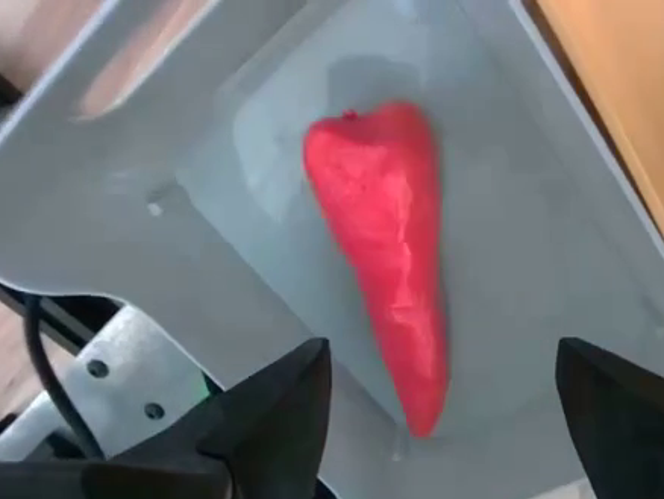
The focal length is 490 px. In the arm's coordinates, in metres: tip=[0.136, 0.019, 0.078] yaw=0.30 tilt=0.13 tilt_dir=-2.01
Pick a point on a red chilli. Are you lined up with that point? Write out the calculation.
Red chilli: at (387, 288)
Where the gripper would land: (446, 228)
Gap right in the picture: about -0.020 m
Gap up in the picture: about -0.015 m
Picture right, in the arm's axes = (cos(yaw), sin(yaw)) = (cos(0.30), sin(0.30)) = (0.955, 0.296)
Picture up, in the arm's axes = (-sin(yaw), cos(yaw)) = (-0.296, 0.955)
Move = gap right * picture right + gap up * picture up = -0.020 * (0.955, 0.296) + (-0.015) * (-0.296, 0.955) = (-0.015, -0.020) m
New position = tip + move = (0.136, 0.019) + (-0.015, -0.020) = (0.121, -0.001) m
Distance to move = sqrt((-0.015)^2 + (-0.020)^2) = 0.025 m
Lined up (within 0.02 m)? 0.025 >= 0.02, so no
